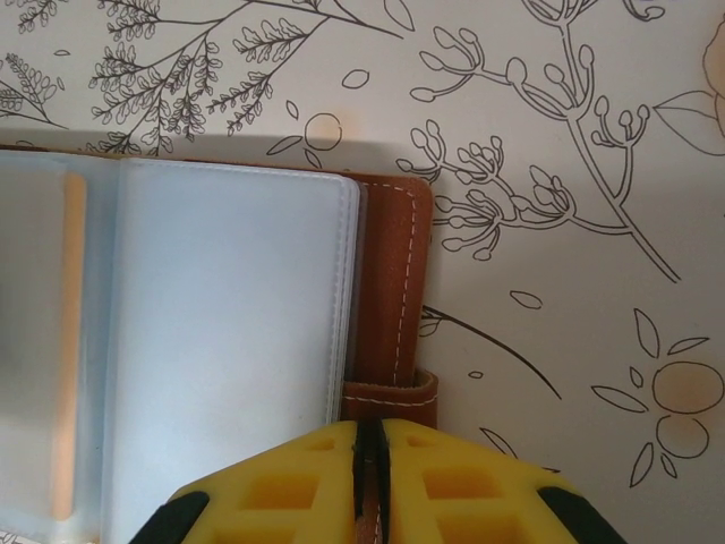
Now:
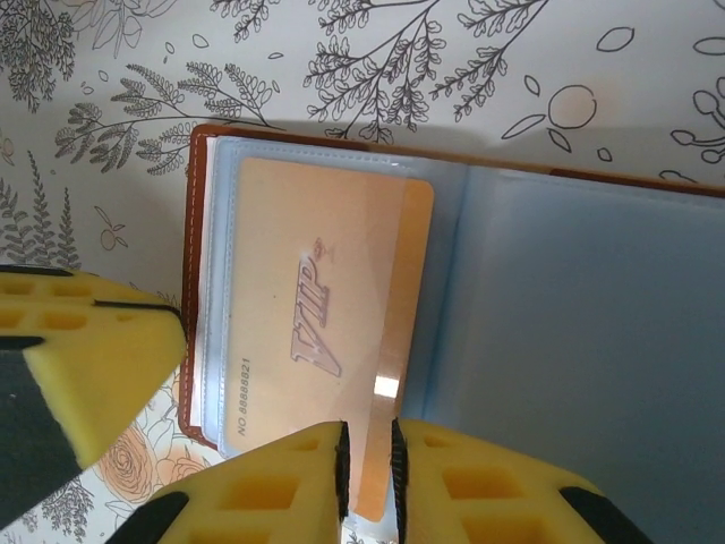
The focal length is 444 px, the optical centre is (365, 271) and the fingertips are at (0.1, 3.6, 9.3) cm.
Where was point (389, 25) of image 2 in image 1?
[173, 40]
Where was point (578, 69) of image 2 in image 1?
[328, 100]
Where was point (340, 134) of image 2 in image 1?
[123, 138]
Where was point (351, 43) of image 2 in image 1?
[137, 52]
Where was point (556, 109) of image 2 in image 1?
[311, 132]
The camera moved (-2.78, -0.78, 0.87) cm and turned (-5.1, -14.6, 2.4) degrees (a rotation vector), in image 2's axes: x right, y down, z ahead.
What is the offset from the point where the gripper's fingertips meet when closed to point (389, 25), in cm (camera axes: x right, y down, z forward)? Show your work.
Match in image 1: (173, 40)
Lens distortion: small
Without the rotation = (173, 40) rotated by (5.1, 14.6, -2.4) degrees = (281, 13)
Disparity in x = 281 - 389 = -108 px
Pixels from centre = 281 - 365 = -84 px
Depth = (focal length * move right - pixels from centre * move ahead) / disparity = (444 * (-2.78) - (-84) * 0.87) / (-108) = (-1234.32 - (-73.08)) / (-108) = -1161.24 / (-108) = 10.8 cm
Right of the camera = (x - centre x) * depth / focal length = (389 - 365) * 10.8 / 444 = 0.6 cm
Down from the camera = (y - centre y) * depth / focal length = (25 - 271) * 10.8 / 444 = -6.0 cm
Offset = (right, down, depth) - fingertips = (0.6, -6.0, 10.8) - (0.1, 3.6, 9.3) = (0.5, -9.6, 1.5) cm
Between the fingers? no
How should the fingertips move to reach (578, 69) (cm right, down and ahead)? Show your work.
Match in image 1: (328, 100)
Lens distortion: small
Without the rotation = (328, 100) rotated by (5.1, 14.6, -2.4) degrees = (434, 50)
Disparity in x = 434 - 578 = -144 px
Pixels from centre = 434 - 365 = 69 px
Depth = (focal length * move right - pixels from centre * move ahead) / disparity = (444 * (-2.78) - 69 * 0.87) / (-144) = (-1234.32 - 60.03) / (-144) = -1294.35 / (-144) = 9.0 cm
Right of the camera = (x - centre x) * depth / focal length = (578 - 365) * 9.0 / 444 = 4.3 cm
Down from the camera = (y - centre y) * depth / focal length = (69 - 271) * 9.0 / 444 = -4.1 cm
Offset = (right, down, depth) - fingertips = (4.3, -4.1, 9.0) - (0.1, 3.6, 9.3) = (4.2, -7.7, -0.3) cm
Between the fingers? no
